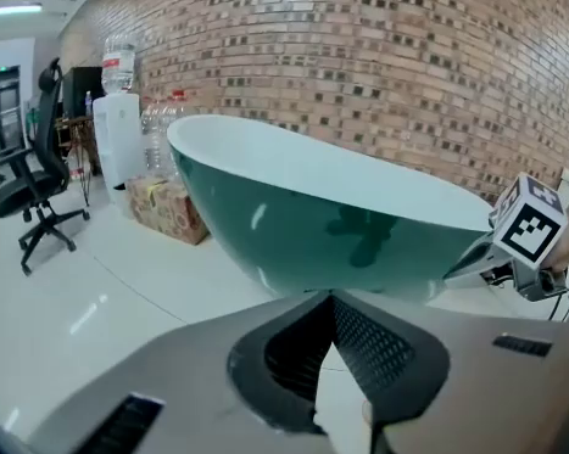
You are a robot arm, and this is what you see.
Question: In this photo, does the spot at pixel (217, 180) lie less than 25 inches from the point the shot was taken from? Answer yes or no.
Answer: Yes

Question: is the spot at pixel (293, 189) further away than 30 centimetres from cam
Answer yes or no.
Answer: Yes

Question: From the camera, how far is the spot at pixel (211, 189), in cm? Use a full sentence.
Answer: The camera sees the spot at pixel (211, 189) at a depth of 43.2 centimetres.

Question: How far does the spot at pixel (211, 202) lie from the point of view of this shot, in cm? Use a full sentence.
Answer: The spot at pixel (211, 202) is at a depth of 46.2 centimetres.

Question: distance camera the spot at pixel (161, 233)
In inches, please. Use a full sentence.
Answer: The distance between the lens and the spot at pixel (161, 233) is 45.5 inches.

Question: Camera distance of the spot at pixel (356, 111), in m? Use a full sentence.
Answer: The z-distance from the camera to the spot at pixel (356, 111) is 0.775 metres.

